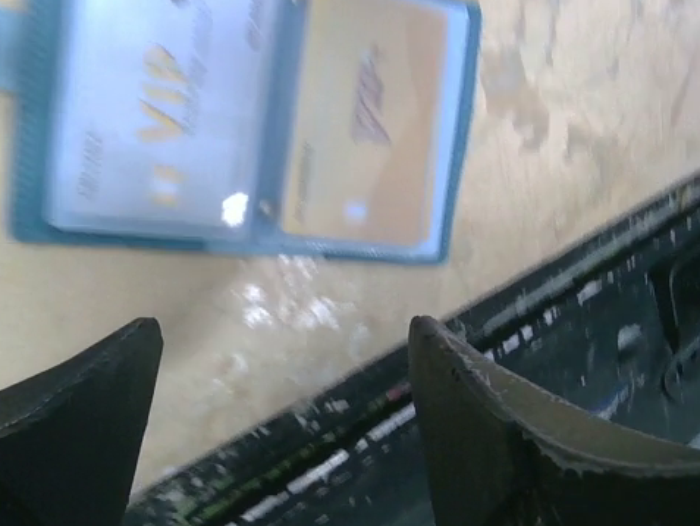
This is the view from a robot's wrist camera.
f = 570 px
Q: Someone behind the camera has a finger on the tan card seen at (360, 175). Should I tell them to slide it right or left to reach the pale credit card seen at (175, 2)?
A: left
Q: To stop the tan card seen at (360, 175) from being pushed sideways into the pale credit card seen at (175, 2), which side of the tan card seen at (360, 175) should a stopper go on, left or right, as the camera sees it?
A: left
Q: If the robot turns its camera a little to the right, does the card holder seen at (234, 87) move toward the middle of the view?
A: no
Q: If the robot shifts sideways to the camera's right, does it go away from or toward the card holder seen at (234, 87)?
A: away from
